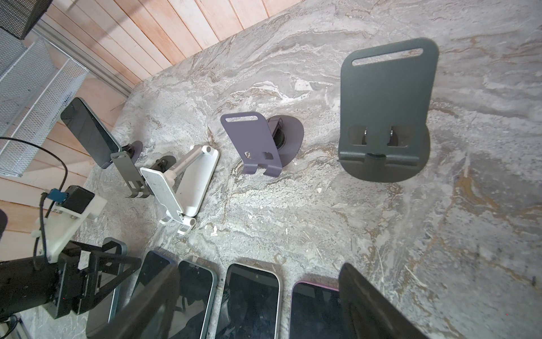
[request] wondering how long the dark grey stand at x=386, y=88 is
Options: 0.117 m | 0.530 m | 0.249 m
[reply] 0.117 m
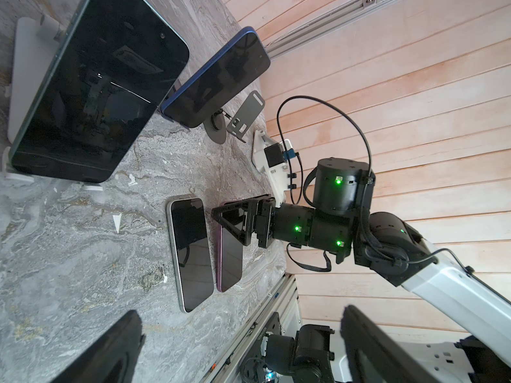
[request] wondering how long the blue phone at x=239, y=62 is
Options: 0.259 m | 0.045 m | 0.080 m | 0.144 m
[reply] 0.144 m
